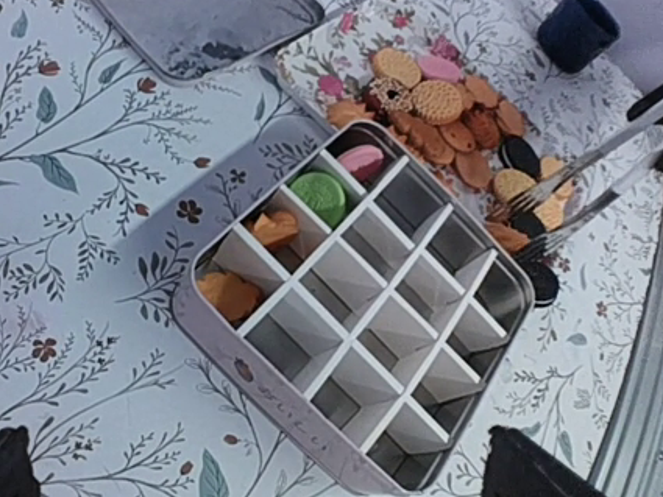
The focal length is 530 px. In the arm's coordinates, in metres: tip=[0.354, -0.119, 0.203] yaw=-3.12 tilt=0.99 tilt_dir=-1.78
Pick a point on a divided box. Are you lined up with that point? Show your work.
Divided box: at (415, 360)
Going straight down, the gripper lands at: (141, 463)
Gap right in the picture ≈ 0.153 m
Gap up in the picture ≈ 0.060 m
Picture right, in the arm's axes = (cos(yaw), sin(yaw)) = (cos(-3.12), sin(-3.12)) = (-1.000, -0.022)
Picture up, in the arm's axes = (-sin(yaw), cos(yaw)) = (0.022, -1.000)
Move = gap right * picture right + gap up * picture up = 0.153 * (-1.000, -0.022) + 0.060 * (0.022, -1.000) = (-0.152, -0.063) m
Target = tip + move = (0.354, -0.119) + (-0.152, -0.063) = (0.202, -0.182) m
Length of the move = sqrt((-0.152)^2 + (-0.063)^2) = 0.165 m
Lined up (within 0.02 m)? 0.165 >= 0.02, so no
